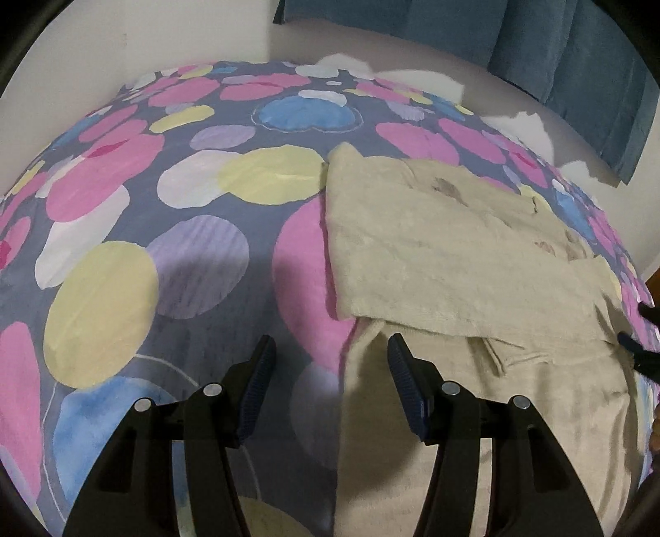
### Looking at this photo, what's the depth of the point at x=249, y=421? Answer in a sentence.
I'd say 0.070 metres.

### What depth would a depth sensor at the camera report for the point at x=386, y=300? Tell me briefly.
Depth: 0.133 metres.

### The point at x=244, y=132 vs the point at x=196, y=350: is the first one farther from the camera?
Yep.

### How far is the point at x=244, y=132 located from the point at x=140, y=182? Tell me briefly.
About 0.134 metres.

### The point at x=386, y=300 to the point at x=249, y=421, how far? Tell me briefly.
roughly 0.091 metres

### Can you see whether the point at x=510, y=334 or the point at x=140, y=182 is farther from the camera? Answer in a sentence.
The point at x=140, y=182 is further.

### How much distance separates the camera from the point at x=354, y=182? Tell me briefly.
Estimated at 0.193 metres.

